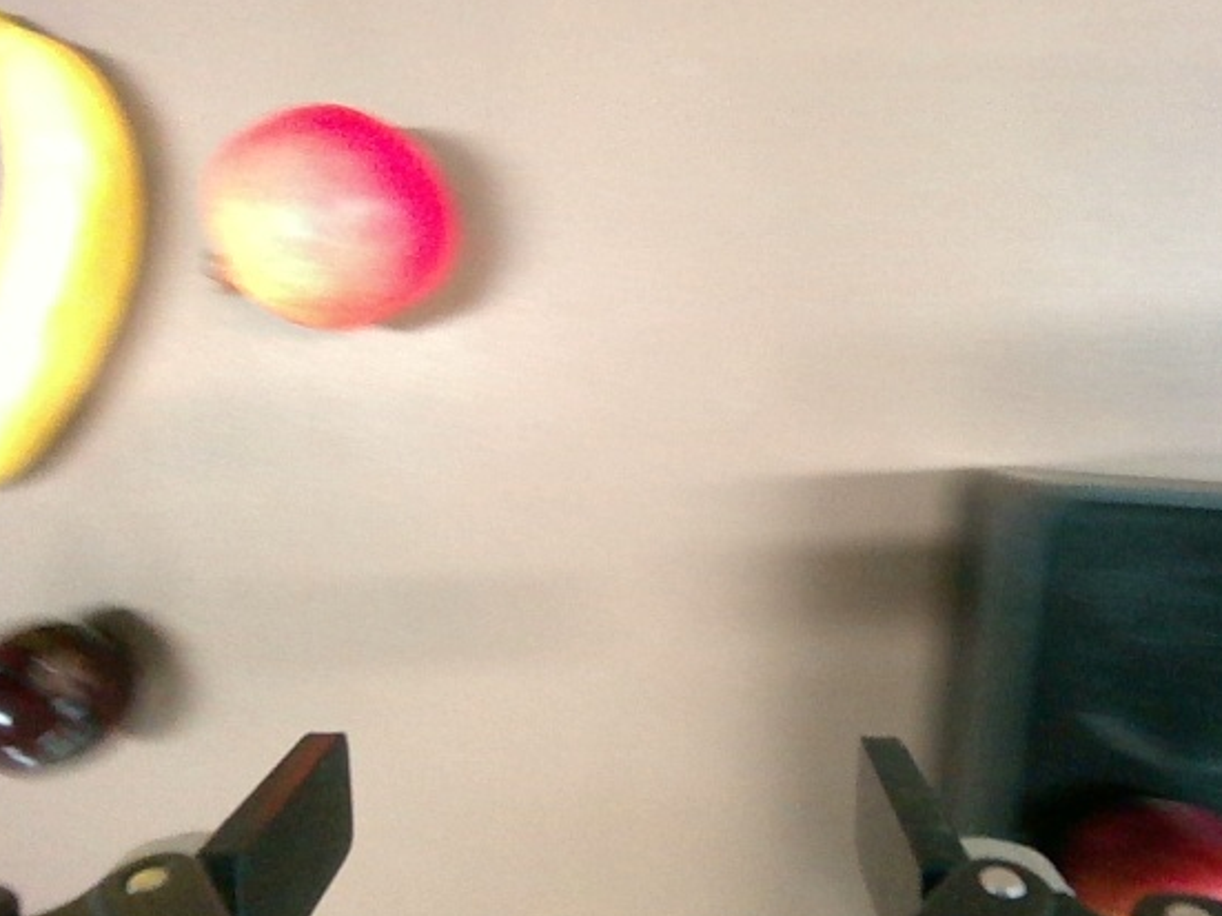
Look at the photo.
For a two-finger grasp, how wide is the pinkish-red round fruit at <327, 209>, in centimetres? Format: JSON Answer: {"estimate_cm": 8.1}
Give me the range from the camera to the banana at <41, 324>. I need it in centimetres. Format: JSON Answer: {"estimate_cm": 32.1}
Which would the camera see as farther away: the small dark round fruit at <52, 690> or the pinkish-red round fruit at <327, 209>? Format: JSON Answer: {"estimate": "small dark round fruit"}
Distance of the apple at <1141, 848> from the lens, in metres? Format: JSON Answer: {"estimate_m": 0.294}
